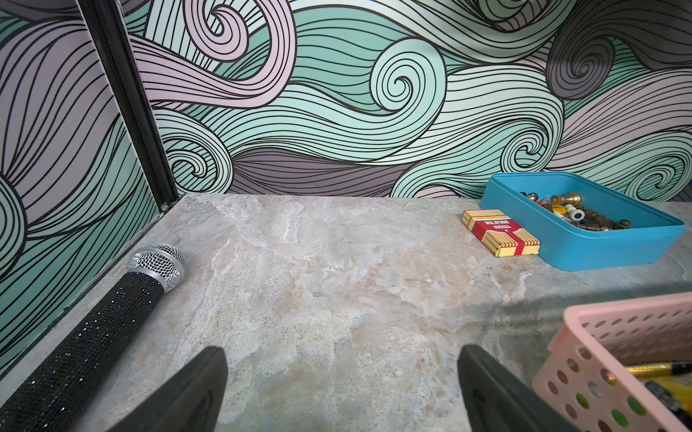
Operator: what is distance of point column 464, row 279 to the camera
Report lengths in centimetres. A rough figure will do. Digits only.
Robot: 31
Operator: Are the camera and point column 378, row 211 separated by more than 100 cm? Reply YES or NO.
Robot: NO
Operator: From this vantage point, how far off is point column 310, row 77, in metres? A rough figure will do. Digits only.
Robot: 0.42
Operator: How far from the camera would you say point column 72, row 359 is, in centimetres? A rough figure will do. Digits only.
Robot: 17
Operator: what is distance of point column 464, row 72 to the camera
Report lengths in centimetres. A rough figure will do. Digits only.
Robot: 43
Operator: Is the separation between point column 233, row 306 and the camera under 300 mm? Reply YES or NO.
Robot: YES
